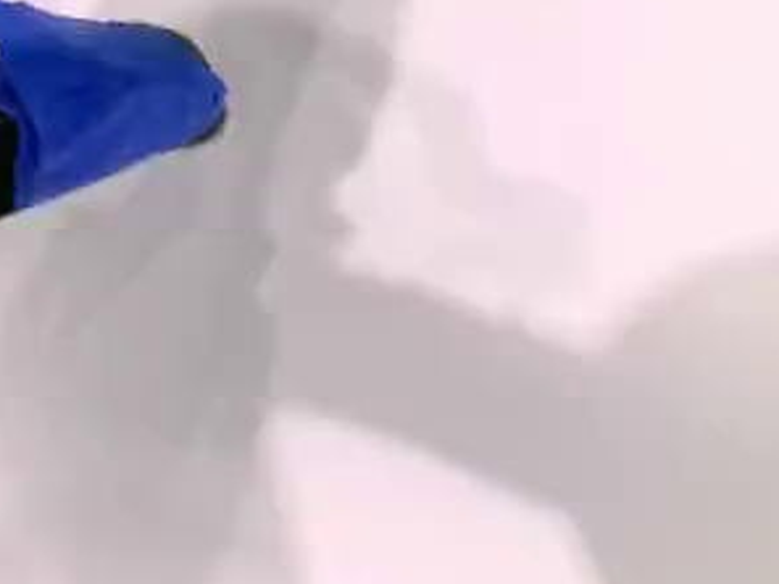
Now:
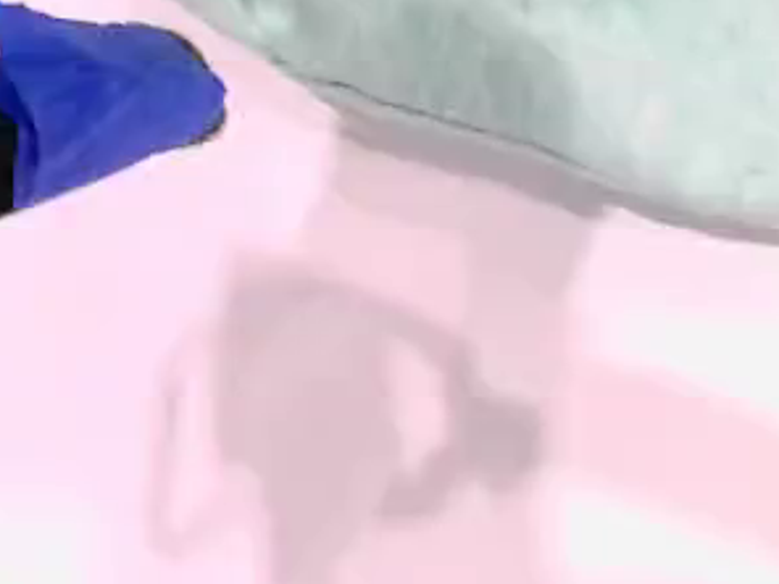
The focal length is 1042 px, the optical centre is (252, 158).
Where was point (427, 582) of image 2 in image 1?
out of view
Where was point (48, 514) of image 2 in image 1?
out of view
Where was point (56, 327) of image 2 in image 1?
out of view
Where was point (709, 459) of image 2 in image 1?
out of view
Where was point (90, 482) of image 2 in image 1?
out of view
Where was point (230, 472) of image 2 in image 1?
out of view
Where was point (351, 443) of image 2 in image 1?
out of view
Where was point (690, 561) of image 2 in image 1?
out of view
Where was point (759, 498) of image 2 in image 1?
out of view
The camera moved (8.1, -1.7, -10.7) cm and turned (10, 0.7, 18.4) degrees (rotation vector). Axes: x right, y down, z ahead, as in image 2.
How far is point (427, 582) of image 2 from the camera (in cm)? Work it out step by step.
Match in image 1: out of view, so can't triangulate
Depth ≈ 14.1 cm
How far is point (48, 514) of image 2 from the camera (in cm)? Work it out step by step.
Match in image 1: out of view, so can't triangulate
Depth ≈ 18.5 cm
